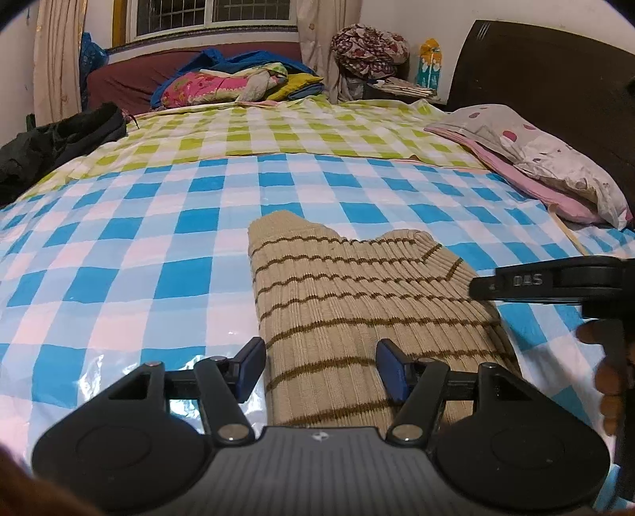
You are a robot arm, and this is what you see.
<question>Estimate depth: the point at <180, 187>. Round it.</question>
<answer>42 cm</answer>
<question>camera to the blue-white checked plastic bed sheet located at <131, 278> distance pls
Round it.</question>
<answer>26 cm</answer>
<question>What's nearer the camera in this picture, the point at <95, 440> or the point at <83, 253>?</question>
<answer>the point at <95, 440></answer>
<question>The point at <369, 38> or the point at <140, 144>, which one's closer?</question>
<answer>the point at <140, 144></answer>
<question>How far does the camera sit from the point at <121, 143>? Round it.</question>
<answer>63 cm</answer>
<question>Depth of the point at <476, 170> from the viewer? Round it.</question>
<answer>67 cm</answer>
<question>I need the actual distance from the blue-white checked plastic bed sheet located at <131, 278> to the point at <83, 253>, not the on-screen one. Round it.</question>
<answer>10 cm</answer>
